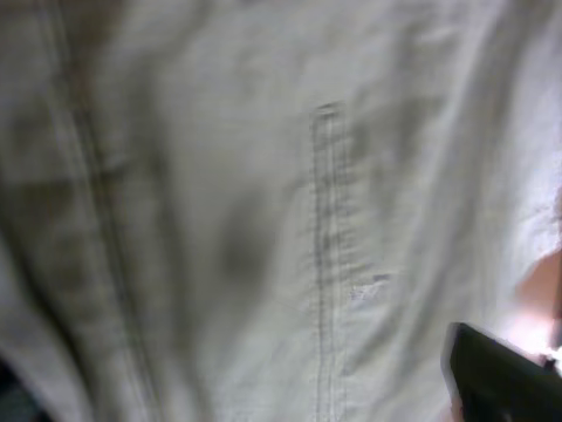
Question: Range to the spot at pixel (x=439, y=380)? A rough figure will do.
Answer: 276 millimeters

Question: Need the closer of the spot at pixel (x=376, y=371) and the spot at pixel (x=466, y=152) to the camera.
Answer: The spot at pixel (x=376, y=371)

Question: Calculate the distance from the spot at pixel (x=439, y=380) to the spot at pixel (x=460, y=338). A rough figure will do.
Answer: 220 millimeters

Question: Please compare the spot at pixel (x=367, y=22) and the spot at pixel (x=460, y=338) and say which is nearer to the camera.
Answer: The spot at pixel (x=460, y=338)

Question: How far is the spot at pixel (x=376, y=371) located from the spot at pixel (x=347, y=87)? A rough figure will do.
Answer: 151 millimeters

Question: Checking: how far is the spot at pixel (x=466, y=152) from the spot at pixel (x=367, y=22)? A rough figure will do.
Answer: 131 millimeters

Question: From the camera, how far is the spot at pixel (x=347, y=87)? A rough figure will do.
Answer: 157 millimeters

